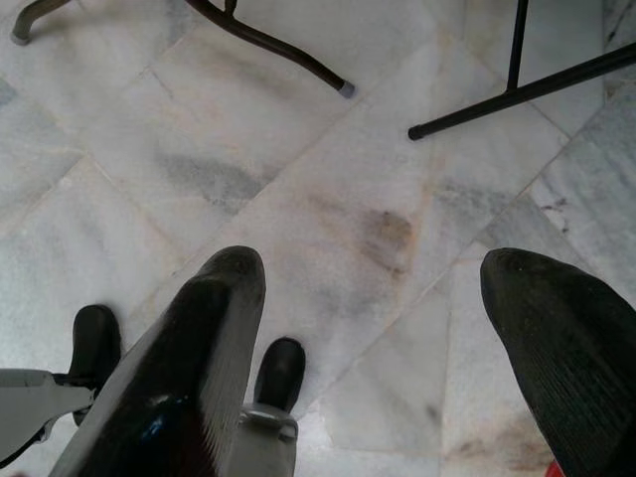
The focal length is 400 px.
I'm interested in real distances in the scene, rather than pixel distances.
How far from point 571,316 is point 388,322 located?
623mm

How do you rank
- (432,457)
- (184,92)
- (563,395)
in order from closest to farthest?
(563,395) < (432,457) < (184,92)

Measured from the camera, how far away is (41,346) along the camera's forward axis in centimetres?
66.8

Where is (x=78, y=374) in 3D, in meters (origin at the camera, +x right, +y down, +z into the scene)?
(-0.358, 0.207, 0.591)

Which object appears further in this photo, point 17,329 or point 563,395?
point 17,329

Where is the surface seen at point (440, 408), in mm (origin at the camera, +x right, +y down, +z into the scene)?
(198, 284, 652)

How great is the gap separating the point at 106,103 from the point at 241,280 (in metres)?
0.793

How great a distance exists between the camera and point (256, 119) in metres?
0.723

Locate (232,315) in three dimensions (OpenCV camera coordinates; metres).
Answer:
(-0.015, 0.014, 0.071)

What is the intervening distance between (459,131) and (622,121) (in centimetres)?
29.9

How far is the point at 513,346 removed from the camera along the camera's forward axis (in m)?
0.087

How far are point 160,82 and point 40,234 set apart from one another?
343 mm

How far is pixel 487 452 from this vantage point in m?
0.644

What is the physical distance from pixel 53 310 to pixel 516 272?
2.559 feet

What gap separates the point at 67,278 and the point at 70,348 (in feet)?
0.384

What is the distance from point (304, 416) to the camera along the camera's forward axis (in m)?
0.650

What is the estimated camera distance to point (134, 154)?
0.716 m

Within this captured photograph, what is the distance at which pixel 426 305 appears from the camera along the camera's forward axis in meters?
0.674

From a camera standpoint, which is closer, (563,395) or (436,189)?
(563,395)

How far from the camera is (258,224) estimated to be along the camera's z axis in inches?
27.39

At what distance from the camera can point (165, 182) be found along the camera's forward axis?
707 mm

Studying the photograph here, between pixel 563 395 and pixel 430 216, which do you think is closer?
pixel 563 395

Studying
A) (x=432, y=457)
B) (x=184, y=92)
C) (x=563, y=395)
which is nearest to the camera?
(x=563, y=395)
